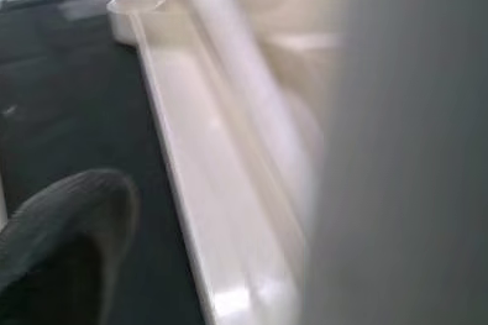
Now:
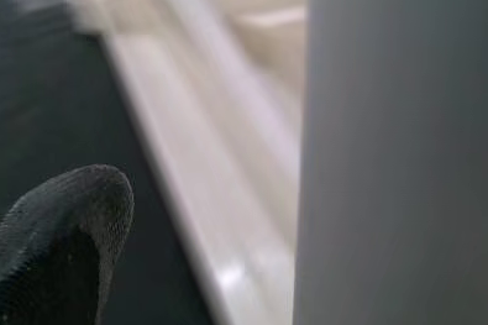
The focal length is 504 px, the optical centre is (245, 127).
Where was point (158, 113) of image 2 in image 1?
[183, 130]
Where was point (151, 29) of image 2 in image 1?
[184, 45]
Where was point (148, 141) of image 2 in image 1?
[171, 159]
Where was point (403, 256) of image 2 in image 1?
out of view
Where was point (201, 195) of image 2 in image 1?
[218, 218]
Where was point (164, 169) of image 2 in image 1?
[184, 189]
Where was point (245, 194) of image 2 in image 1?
[261, 220]
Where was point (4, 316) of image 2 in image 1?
on the gripper
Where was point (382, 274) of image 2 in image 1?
out of view
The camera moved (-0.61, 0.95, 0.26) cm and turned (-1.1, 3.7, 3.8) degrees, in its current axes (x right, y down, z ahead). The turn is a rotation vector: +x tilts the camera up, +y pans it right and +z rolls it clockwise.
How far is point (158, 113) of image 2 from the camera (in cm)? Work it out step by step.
In image 1: (183, 130)
Lens distortion: small
With the camera's turn undone = (183, 130) rotated by (1.1, -3.7, -3.8) degrees = (150, 126)
Shift in y = 126 − 113 = 13 px
Pixels from centre = 126 − 127 = -1 px
Depth = (focal length × move down − pixels from centre × move ahead) ÷ shift = (504 × 0.95 − (-1) × 0.26) ÷ 13 = (478.8 − (-0.26)) ÷ 13 = 479.06 ÷ 13 = 36.9 cm
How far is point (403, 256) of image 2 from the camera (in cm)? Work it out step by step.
In image 1: out of view, so can't triangulate
Depth by eye ≈ 4.8 cm
